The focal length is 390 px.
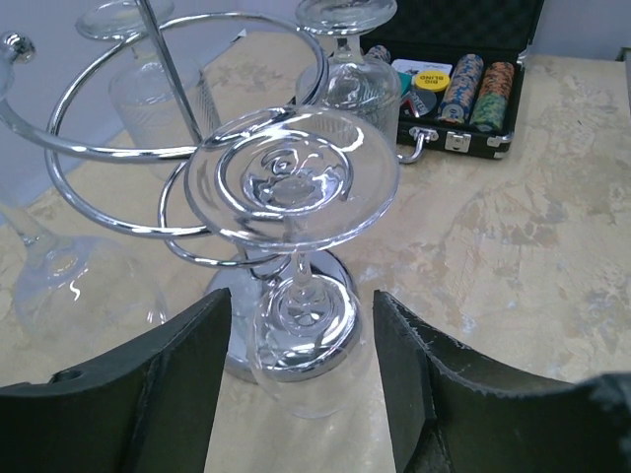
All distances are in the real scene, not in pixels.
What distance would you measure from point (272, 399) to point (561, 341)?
0.244 metres

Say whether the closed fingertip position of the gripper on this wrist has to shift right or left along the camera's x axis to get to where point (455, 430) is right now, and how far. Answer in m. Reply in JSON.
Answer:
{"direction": "right", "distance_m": 0.030}

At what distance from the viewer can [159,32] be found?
0.580ft

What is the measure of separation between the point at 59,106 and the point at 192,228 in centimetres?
10.7

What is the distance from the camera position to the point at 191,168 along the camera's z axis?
5.08 inches

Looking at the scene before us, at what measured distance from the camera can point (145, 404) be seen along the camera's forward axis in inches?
2.94

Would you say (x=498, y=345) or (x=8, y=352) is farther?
(x=8, y=352)

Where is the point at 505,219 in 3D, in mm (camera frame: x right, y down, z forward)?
(198, -22, 412)

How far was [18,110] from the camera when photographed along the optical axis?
504mm

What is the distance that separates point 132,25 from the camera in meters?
0.225

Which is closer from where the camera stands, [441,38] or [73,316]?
[73,316]

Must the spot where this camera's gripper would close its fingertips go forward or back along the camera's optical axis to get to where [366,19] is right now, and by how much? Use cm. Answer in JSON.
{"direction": "forward", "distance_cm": 5.6}

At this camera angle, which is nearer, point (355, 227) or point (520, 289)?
point (355, 227)

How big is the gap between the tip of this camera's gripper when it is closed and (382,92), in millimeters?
147

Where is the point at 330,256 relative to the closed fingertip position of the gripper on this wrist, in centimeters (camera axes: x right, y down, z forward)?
(1.7, -0.8, 22.7)

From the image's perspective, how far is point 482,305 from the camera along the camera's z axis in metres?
0.347

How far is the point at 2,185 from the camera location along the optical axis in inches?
19.89

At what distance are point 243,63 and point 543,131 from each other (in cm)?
53.6

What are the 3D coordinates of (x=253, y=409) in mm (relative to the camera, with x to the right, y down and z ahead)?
(-54, 136, 306)

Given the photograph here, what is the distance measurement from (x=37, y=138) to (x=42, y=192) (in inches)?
18.59

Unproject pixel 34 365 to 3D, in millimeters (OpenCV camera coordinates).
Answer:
(-264, 115, 349)

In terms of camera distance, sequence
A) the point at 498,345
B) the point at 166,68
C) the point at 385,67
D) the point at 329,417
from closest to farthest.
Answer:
the point at 166,68
the point at 385,67
the point at 329,417
the point at 498,345

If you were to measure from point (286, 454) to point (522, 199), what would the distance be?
0.355 metres

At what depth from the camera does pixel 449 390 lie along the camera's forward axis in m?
0.066

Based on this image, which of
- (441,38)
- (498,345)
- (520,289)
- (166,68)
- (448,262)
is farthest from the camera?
(441,38)

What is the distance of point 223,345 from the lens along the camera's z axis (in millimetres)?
135

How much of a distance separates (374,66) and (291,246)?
170mm
